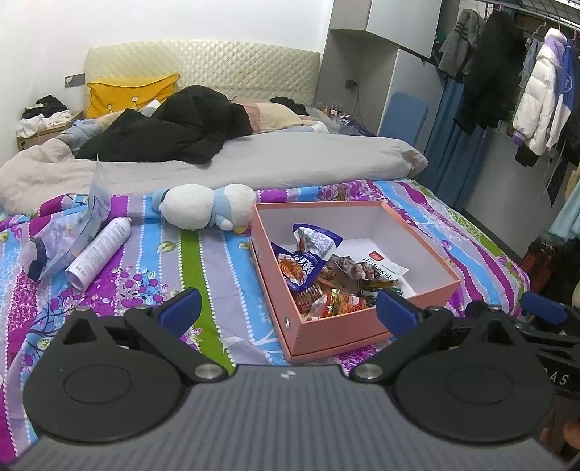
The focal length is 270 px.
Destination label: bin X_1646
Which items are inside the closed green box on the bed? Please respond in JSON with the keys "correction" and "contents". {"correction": "The box on the bed is open and pink, not closed and green.", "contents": "several shiny, colourful packets"}
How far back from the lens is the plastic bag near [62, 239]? The plastic bag near [62, 239] sits about 444 millimetres away.
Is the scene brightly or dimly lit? The scene is brightly lit.
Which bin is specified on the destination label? The destination label specifies bin X_1646.
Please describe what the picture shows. The picture shows a bedroom in which a bed with a colourful patterned cover holds an open box of packets, with garments hanging on the right and dark gripper parts in the foreground.
